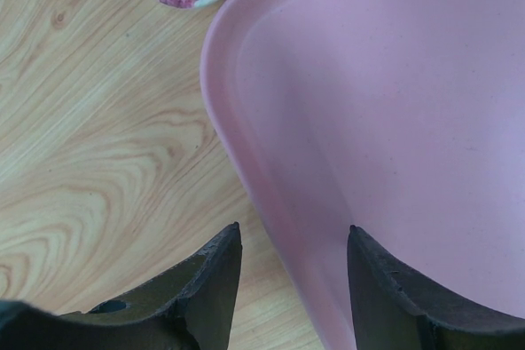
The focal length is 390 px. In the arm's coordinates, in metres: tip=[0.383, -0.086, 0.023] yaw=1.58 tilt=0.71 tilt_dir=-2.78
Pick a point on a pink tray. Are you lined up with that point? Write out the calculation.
Pink tray: at (438, 102)
Where the gripper would land if it went straight down: (299, 226)
Offset right in the picture ~ 0.049 m
Offset up in the picture ~ 0.051 m
Picture right, in the arm's axes = (cos(yaw), sin(yaw)) = (cos(1.58), sin(1.58)) = (-0.009, 1.000)
Picture up, in the arm's axes = (-sin(yaw), cos(yaw)) = (-1.000, -0.009)
Move = offset right * picture right + offset up * picture up = 0.049 * (-0.009, 1.000) + 0.051 * (-1.000, -0.009) = (-0.051, 0.049) m
Goal = tip + move = (0.383, -0.086) + (-0.051, 0.049) = (0.332, -0.037) m
Distance to move = sqrt((-0.051)**2 + 0.049**2) = 0.071 m
Lined up (within 0.02 m)? 0.071 >= 0.02, so no
